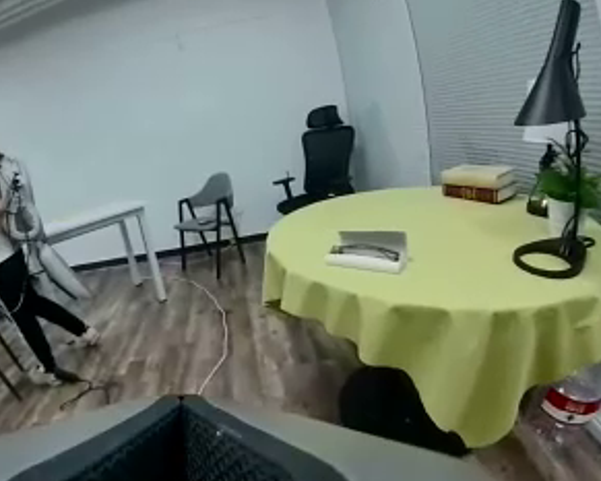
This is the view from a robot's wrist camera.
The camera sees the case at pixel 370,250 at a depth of 0.74 m.
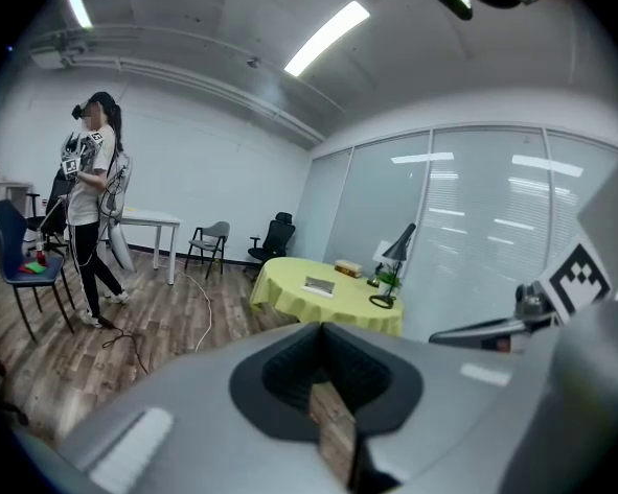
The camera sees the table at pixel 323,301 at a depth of 0.70 m.
